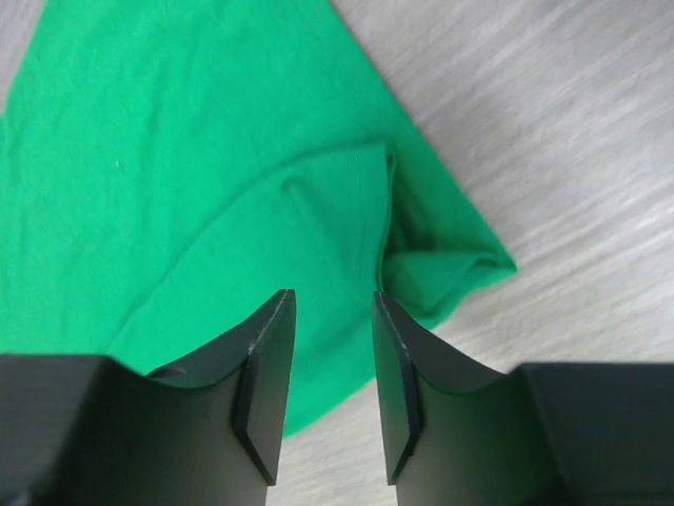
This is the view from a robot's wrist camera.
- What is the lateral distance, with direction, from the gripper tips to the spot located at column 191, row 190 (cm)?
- 9 cm to the left
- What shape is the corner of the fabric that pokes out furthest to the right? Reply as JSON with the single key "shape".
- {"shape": "pointed"}
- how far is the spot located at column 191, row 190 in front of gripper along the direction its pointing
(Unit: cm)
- 11 cm
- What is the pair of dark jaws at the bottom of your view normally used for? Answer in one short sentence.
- They are used for gripping and picking up objects.
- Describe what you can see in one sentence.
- A piece of green fabric with a folded-over part lies on a light grey, streaked surface, with the two dark fingers of my gripper in front of it.
